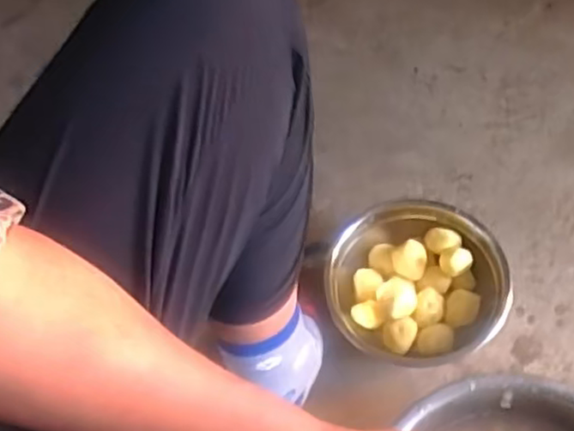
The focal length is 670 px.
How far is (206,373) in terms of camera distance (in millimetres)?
351

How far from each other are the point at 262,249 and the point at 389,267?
32.1cm

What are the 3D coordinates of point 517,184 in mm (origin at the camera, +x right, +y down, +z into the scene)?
(289, -39, 818)

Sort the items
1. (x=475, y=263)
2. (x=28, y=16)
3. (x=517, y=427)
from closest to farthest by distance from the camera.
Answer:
(x=517, y=427) → (x=475, y=263) → (x=28, y=16)

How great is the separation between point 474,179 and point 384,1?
1.147 feet

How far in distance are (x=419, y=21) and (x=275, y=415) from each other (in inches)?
30.36

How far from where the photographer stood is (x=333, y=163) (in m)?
0.862

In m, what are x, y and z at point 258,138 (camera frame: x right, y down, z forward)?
(-0.017, -0.047, 0.411)

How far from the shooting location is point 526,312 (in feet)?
2.413

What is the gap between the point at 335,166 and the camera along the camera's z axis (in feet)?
2.826

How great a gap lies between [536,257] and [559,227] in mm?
58

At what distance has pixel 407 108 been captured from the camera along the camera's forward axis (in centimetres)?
88.8

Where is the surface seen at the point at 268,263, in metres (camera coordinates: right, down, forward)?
(-0.014, 0.035, 0.489)

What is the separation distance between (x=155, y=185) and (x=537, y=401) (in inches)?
17.29

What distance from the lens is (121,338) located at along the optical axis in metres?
0.342

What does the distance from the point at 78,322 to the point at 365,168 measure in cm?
56.9

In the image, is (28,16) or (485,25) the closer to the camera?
(485,25)

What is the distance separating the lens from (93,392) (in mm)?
330

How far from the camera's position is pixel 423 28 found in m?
0.971

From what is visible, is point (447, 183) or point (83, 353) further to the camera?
point (447, 183)

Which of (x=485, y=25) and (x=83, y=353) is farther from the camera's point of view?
(x=485, y=25)

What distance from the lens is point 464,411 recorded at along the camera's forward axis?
0.655 m

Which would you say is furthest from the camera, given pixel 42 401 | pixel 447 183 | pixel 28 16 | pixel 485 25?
pixel 28 16
